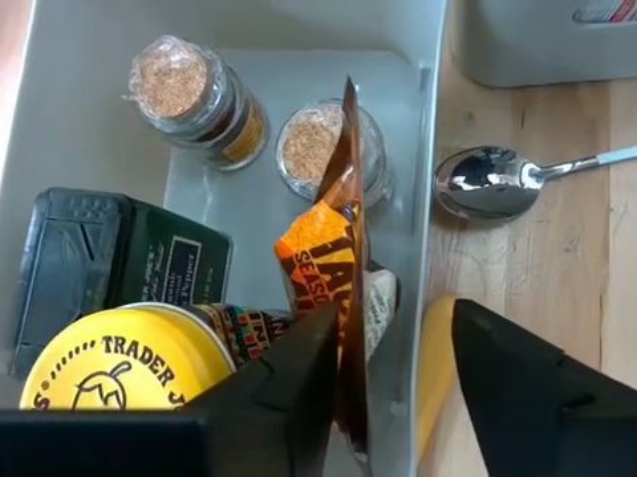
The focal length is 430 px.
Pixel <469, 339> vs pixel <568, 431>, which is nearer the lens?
pixel <568, 431>

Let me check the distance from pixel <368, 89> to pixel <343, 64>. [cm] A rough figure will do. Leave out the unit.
2

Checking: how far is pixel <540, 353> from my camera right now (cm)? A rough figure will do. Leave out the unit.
7

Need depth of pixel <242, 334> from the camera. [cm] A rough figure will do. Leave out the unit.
14

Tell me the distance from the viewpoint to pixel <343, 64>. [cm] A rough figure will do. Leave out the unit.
21

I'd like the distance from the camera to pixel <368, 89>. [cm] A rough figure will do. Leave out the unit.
20

